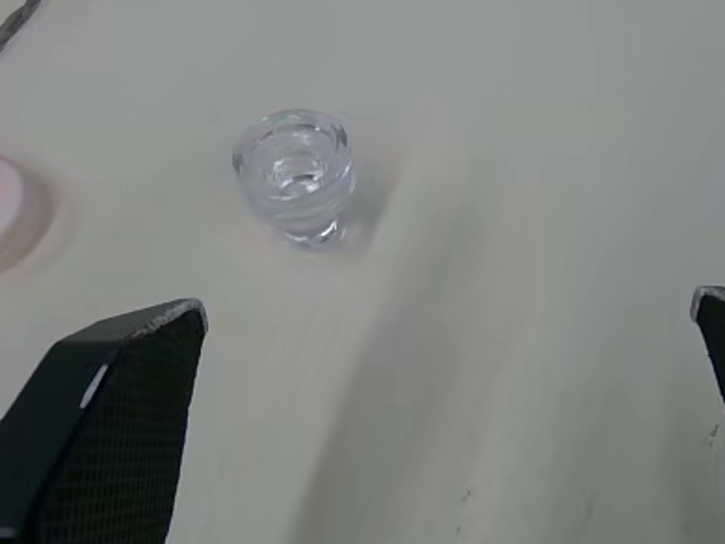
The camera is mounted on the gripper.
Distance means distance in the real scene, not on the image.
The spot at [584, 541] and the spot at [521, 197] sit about 8.7 cm from each other.
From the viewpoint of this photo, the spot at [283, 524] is 15.0 cm away.
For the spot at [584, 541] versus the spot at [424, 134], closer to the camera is the spot at [584, 541].
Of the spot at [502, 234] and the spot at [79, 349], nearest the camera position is the spot at [79, 349].
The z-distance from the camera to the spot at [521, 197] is 18.9 cm.
